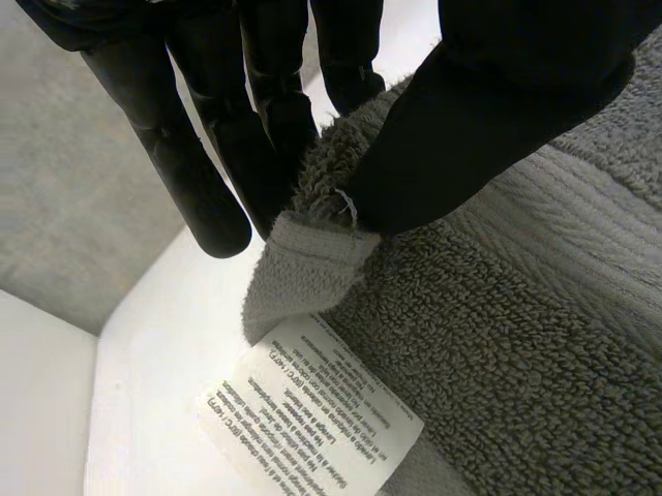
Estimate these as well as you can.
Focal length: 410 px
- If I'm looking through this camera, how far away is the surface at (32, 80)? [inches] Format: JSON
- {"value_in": 19.1}
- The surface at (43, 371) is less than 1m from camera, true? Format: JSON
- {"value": true}
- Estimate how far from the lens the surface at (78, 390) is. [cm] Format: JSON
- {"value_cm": 46.0}
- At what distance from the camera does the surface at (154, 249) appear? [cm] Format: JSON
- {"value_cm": 60.4}
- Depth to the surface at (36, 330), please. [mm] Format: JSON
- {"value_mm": 503}
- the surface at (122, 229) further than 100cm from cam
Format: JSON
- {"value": false}
